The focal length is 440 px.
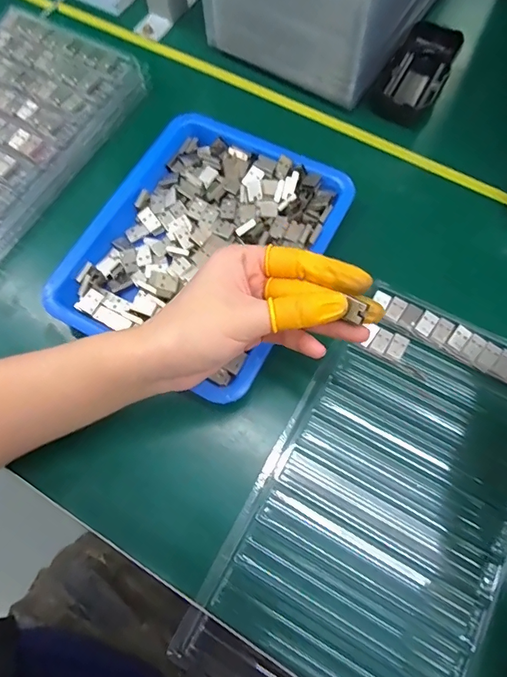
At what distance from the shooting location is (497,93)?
1.364ft

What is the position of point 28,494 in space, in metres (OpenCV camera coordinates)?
(-0.368, 0.256, 0.718)

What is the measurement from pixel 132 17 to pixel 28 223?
27.5 centimetres

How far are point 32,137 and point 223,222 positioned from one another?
0.185 metres

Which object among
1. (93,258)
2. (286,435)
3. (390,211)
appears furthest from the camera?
(390,211)

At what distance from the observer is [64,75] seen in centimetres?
40.2

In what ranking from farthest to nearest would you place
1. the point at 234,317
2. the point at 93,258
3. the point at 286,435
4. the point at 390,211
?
the point at 390,211 → the point at 93,258 → the point at 286,435 → the point at 234,317

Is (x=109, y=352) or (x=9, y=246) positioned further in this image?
(x=9, y=246)

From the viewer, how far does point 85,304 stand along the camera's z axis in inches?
13.41

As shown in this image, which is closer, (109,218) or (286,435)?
(286,435)

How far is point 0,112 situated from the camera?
1.275ft

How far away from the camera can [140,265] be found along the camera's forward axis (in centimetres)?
35.3

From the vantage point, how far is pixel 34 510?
0.718m

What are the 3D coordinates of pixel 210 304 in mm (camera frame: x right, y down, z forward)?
(-23, -18, 237)

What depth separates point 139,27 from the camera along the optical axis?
45.6cm

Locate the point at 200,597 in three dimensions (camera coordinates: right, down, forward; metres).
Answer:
(-0.033, 0.163, 0.276)

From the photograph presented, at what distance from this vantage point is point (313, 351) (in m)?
0.243

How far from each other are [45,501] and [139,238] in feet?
1.855

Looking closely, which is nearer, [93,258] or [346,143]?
[93,258]

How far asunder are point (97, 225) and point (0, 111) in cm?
15.4

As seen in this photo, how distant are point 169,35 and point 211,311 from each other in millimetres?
380

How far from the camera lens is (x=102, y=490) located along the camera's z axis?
312 millimetres

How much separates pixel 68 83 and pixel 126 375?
31.2 centimetres
